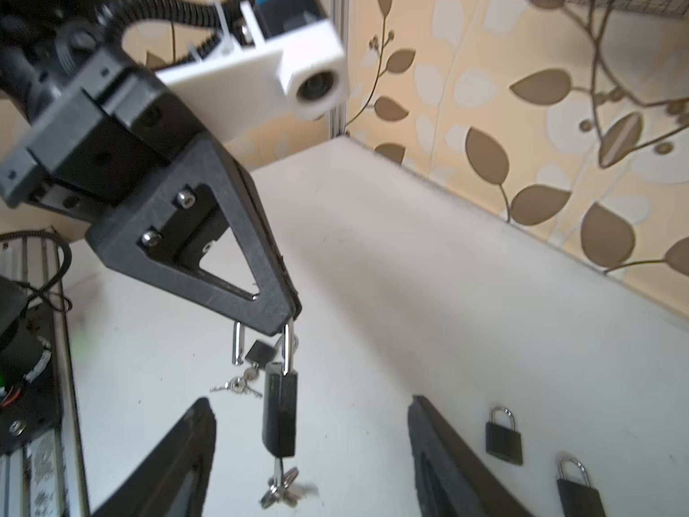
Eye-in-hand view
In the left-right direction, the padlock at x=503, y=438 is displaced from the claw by 20 cm right.
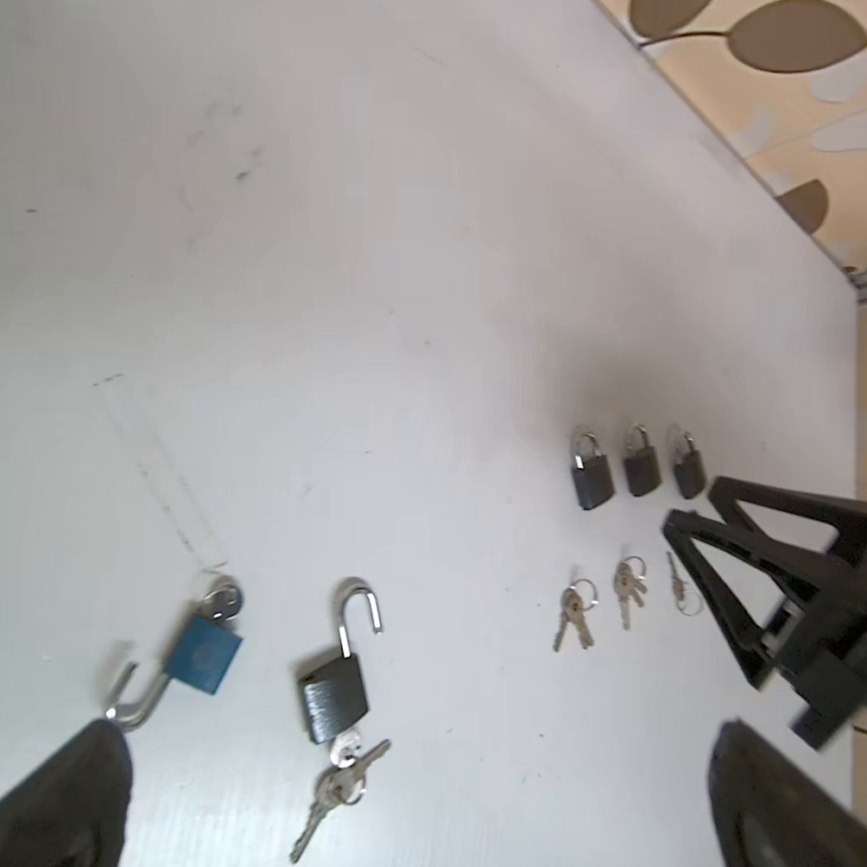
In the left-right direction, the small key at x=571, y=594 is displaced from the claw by 11 cm right.
